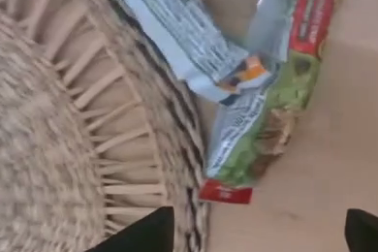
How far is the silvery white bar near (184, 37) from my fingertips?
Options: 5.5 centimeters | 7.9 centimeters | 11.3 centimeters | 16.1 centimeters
7.9 centimeters

